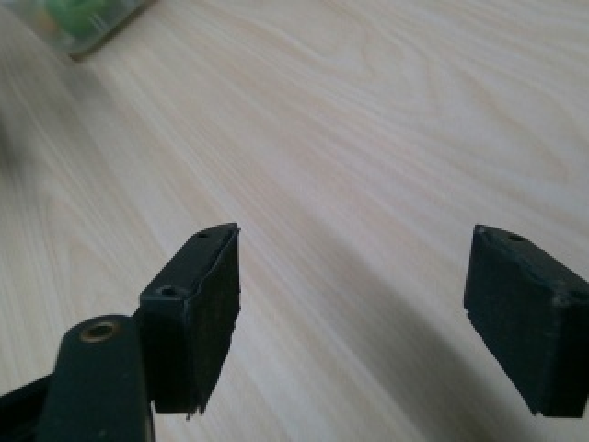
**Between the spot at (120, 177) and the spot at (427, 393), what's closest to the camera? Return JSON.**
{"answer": "spot at (427, 393)"}

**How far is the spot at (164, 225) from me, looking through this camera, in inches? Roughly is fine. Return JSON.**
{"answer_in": 8}

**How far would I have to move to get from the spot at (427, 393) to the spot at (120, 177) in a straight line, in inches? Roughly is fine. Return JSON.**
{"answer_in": 7}

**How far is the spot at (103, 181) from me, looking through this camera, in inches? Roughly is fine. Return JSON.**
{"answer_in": 9}

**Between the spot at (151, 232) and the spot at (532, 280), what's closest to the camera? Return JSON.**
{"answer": "spot at (532, 280)"}

